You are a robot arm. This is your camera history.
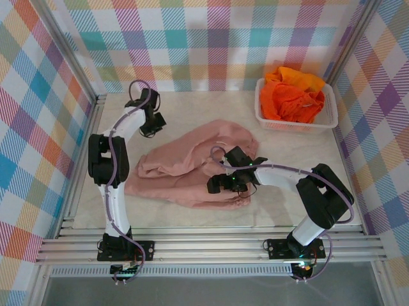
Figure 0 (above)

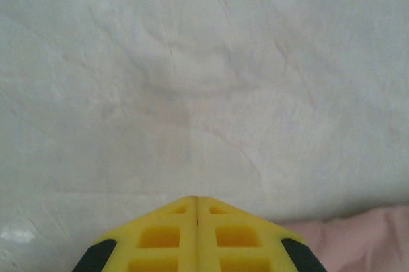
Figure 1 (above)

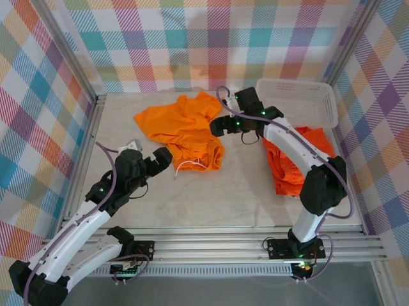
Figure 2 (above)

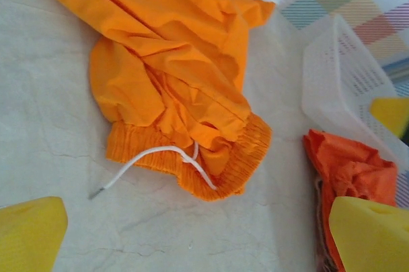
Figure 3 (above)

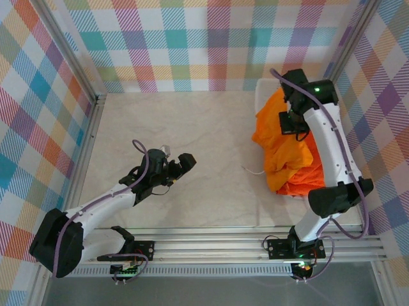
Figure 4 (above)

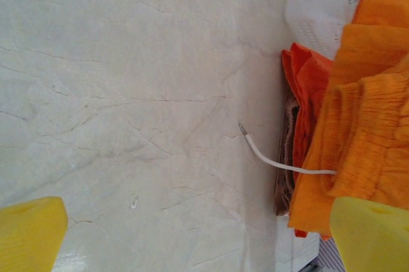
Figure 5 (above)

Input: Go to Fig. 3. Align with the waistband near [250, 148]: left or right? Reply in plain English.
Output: Right, judging by the image.
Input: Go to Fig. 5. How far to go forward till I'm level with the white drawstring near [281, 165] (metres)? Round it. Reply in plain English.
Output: Approx. 0.24 m.
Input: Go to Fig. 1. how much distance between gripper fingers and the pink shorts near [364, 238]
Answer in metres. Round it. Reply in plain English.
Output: The fingertips are 0.15 m from the pink shorts near [364, 238].
